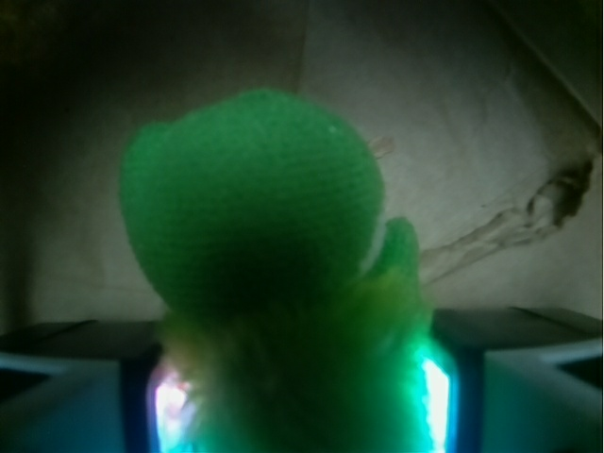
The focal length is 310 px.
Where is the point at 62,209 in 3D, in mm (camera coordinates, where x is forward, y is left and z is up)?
(63, 47, 4)

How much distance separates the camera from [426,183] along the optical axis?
0.063 metres

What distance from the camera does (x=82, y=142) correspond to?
6.1 cm

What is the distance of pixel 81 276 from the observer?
65 mm

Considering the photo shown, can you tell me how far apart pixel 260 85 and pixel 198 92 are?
0.48 inches

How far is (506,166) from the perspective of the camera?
6.1 cm

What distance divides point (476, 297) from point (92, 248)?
0.081 metres

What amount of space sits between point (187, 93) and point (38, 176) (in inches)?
1.40

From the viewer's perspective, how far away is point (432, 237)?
63 mm

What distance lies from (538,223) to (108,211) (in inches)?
3.50

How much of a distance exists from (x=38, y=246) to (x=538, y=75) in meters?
0.109

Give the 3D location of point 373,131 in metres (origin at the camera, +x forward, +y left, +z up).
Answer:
(0.061, -0.017, 0.020)

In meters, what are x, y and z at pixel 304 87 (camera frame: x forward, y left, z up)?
(0.060, -0.003, 0.028)

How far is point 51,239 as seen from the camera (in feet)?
0.207

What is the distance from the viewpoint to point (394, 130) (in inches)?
2.41

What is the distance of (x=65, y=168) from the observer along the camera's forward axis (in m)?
0.061

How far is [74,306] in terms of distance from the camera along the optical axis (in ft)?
0.216
